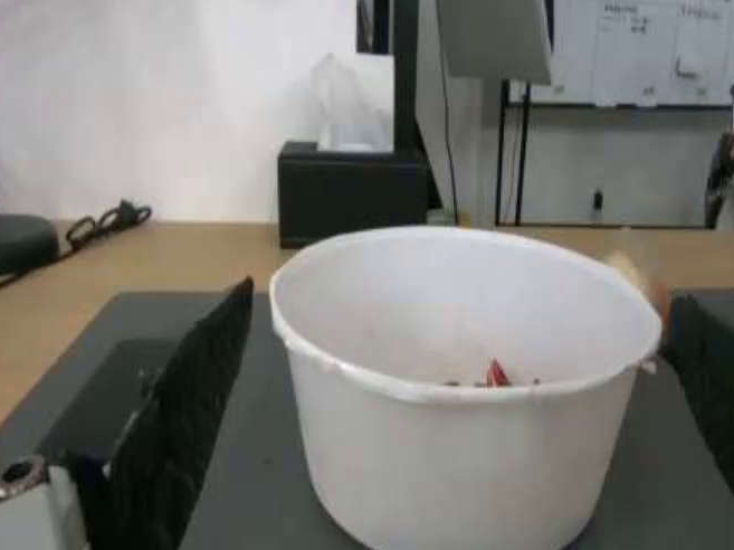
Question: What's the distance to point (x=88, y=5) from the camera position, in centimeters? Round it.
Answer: I'd estimate 81 cm.

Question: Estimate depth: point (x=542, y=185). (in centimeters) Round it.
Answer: 312 cm.

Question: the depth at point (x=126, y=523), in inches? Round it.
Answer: The camera is 3 in from point (x=126, y=523).

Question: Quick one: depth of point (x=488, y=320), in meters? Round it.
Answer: Approximately 0.42 m.

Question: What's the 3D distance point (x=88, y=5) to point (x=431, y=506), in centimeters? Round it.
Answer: Looks like 78 cm.

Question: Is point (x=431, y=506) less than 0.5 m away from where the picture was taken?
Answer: yes

